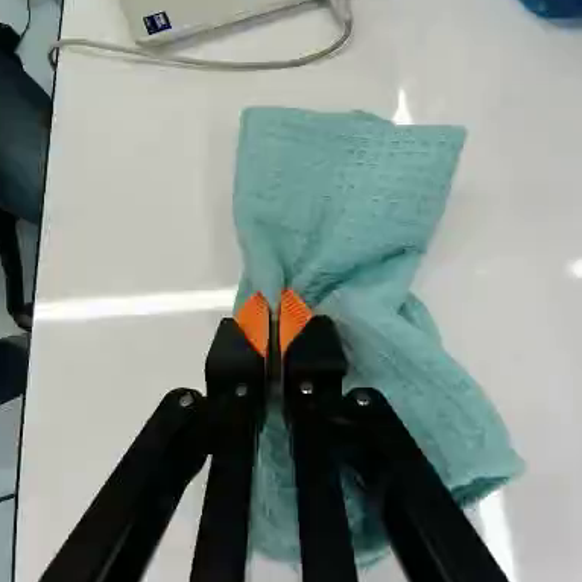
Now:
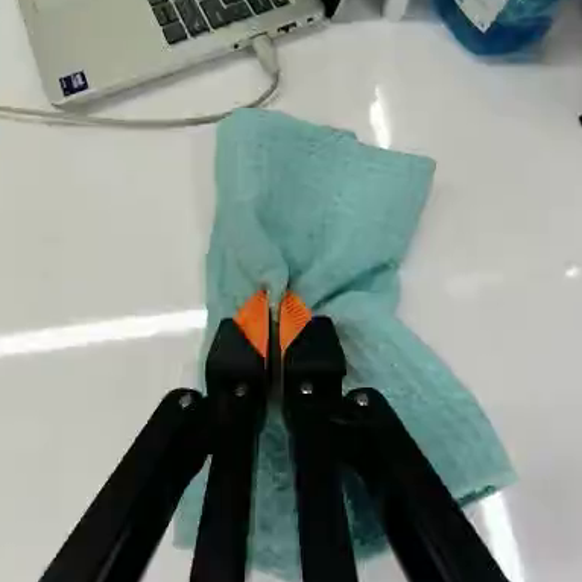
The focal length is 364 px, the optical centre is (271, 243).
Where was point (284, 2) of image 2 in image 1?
out of view
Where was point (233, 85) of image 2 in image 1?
[305, 33]
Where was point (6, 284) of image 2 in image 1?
[95, 203]
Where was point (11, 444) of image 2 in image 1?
[102, 342]
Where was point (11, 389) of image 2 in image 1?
[101, 295]
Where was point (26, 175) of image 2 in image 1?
[110, 106]
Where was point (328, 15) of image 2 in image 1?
out of view
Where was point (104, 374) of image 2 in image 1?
[187, 286]
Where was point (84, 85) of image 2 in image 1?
[167, 25]
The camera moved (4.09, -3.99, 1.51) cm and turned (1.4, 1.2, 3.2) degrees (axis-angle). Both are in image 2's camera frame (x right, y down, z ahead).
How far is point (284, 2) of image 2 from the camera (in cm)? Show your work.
In image 1: out of view, so can't triangulate
Estimated depth: about 28.6 cm
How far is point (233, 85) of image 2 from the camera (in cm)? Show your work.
In image 1: (305, 33)
Lens distortion: small
With the camera's turn undone = (305, 33) rotated by (-1.4, -1.2, -3.2) degrees = (286, 44)
Disparity in x = 286 - 233 = 53 px
Pixels from centre = 286 - 271 = 15 px
Depth = (focal length * move right - pixels from centre * move ahead) / disparity = (364 * 4.09 - 15 * 1.51) / 53 = (1488.76 - 22.65) / 53 = 1466.11 / 53 = 27.7 cm
